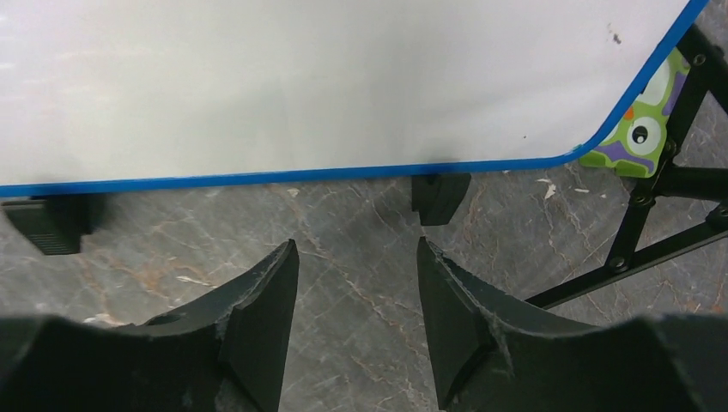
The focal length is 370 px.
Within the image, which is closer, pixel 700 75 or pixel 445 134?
pixel 445 134

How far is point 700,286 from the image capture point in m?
0.207

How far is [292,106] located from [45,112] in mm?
74

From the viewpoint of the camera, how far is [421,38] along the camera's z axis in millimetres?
102

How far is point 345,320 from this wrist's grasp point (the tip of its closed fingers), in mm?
53

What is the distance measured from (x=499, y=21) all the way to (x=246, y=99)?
2.97 inches

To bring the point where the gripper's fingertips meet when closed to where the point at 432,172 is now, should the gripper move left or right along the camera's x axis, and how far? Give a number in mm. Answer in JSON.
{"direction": "right", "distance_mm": 29}

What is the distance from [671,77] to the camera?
0.166 m

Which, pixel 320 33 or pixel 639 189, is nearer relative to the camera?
pixel 320 33

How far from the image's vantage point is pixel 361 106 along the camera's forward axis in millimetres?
117

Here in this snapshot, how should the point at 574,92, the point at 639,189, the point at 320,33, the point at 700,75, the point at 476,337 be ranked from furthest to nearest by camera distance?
the point at 639,189 → the point at 700,75 → the point at 574,92 → the point at 320,33 → the point at 476,337

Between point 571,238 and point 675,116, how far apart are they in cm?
7.1

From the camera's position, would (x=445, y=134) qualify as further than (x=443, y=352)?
Yes

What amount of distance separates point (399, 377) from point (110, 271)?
0.149m

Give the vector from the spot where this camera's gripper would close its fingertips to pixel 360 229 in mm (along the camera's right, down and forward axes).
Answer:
(1, -6, 29)

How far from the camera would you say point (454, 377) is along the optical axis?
0.303 feet

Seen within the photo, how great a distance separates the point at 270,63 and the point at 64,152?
0.080m

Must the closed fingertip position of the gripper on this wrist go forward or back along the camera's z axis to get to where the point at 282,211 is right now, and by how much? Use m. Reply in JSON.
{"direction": "forward", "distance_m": 0.023}

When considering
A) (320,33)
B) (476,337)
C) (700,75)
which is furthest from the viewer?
(700,75)

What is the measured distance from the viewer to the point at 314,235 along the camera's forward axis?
176 millimetres

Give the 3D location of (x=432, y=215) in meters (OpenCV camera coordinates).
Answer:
(0.029, 0.003, 0.156)

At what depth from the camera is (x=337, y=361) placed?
0.614ft

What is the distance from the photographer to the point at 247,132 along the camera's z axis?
12.2 cm

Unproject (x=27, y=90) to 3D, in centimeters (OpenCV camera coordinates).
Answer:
(-9.5, -3.3, 10.5)

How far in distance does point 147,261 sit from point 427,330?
12.9 cm

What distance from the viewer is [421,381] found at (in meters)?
0.195

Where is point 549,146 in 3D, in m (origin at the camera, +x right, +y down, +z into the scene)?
(0.073, -0.024, 0.145)
